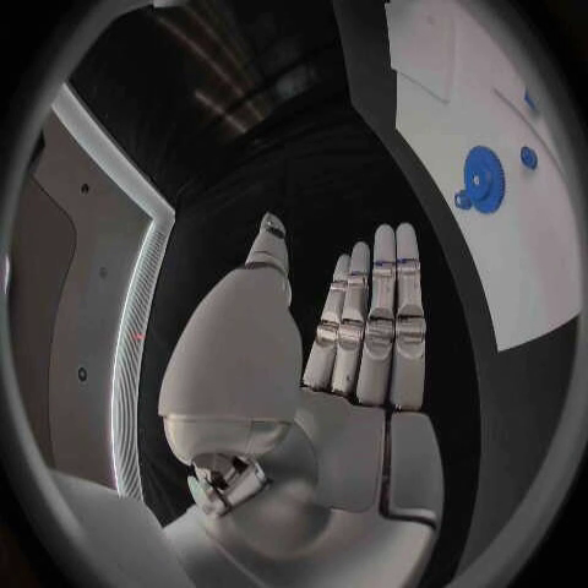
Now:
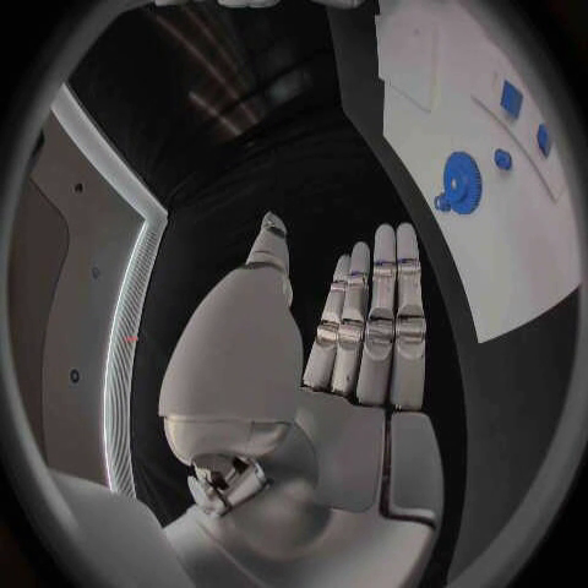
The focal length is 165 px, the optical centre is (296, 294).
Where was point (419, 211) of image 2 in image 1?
[436, 209]
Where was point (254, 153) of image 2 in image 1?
[261, 150]
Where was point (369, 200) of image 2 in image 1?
[379, 197]
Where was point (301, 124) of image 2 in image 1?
[309, 120]
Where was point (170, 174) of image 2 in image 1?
[177, 173]
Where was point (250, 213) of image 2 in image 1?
[258, 211]
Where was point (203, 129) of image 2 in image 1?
[210, 127]
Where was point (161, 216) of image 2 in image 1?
[168, 215]
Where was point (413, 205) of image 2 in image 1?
[429, 202]
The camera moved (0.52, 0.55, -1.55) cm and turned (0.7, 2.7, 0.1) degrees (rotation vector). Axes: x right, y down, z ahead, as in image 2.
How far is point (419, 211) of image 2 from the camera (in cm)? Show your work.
Same point in image 1: (436, 209)
Lens distortion: too large to triangulate
Depth ≈ 23.7 cm
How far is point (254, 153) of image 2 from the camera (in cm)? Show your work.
Same point in image 1: (261, 150)
Lens distortion: too large to triangulate
Depth ≈ 108.6 cm
